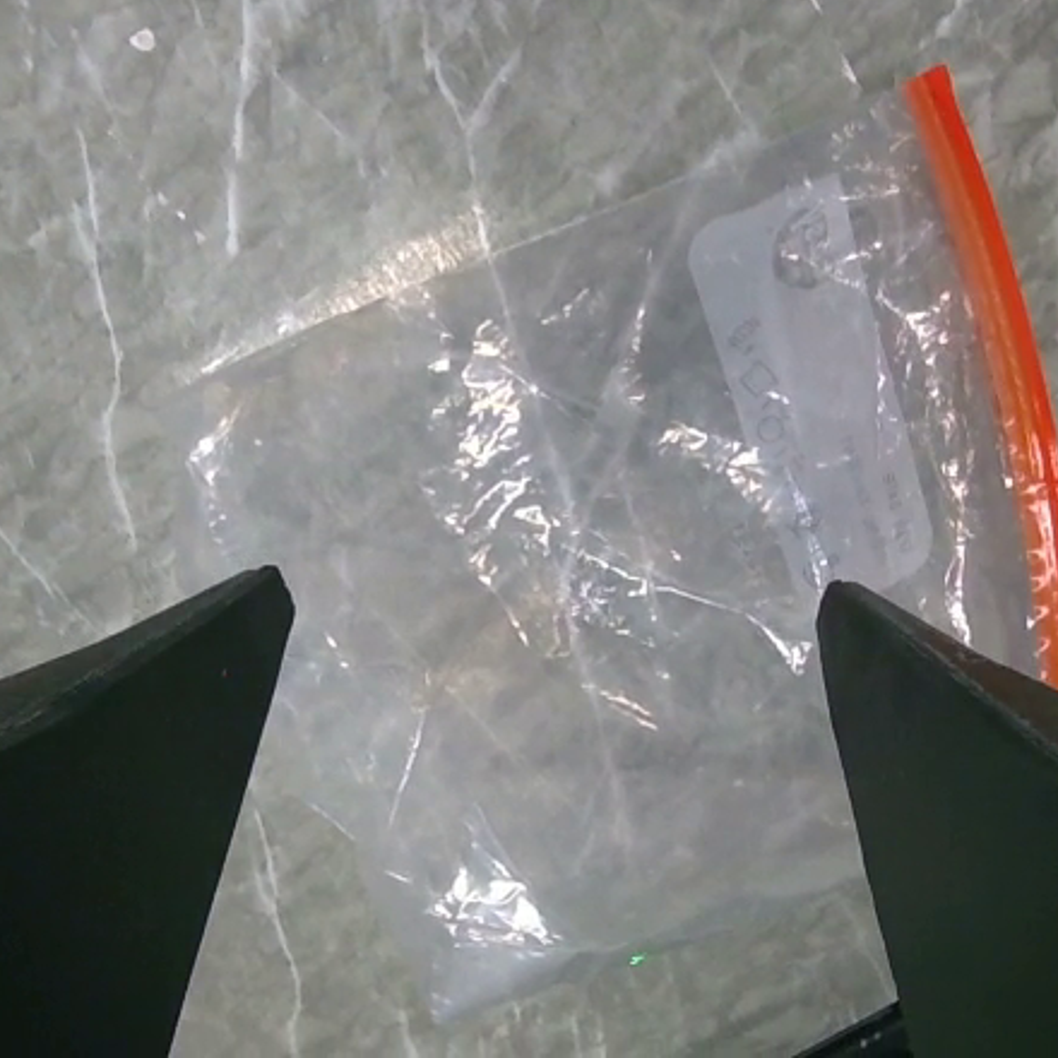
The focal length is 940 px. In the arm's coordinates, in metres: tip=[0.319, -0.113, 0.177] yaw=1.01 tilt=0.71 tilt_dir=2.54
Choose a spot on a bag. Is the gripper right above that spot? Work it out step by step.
Bag: pixel (638, 554)
Spot straight below the gripper: (551, 452)
Offset right in the image ≈ 0.030 m
Offset up in the image ≈ -0.035 m
Image right, in the arm's axes = (cos(yaw), sin(yaw)) = (cos(1.01), sin(1.01)) = (0.532, 0.847)
Image up, in the arm's axes = (-sin(yaw), cos(yaw)) = (-0.847, 0.532)
Move = offset right × image right + offset up × image up = 0.030 × (0.532, 0.847) + (-0.035) × (-0.847, 0.532) = (0.046, 0.007) m
Goal = tip + move = (0.319, -0.113) + (0.046, 0.007) = (0.365, -0.106) m
Distance to move = √(0.046² + 0.007²) = 0.047 m
Lined up (within 0.02 m)? 0.047 ≥ 0.02, so no
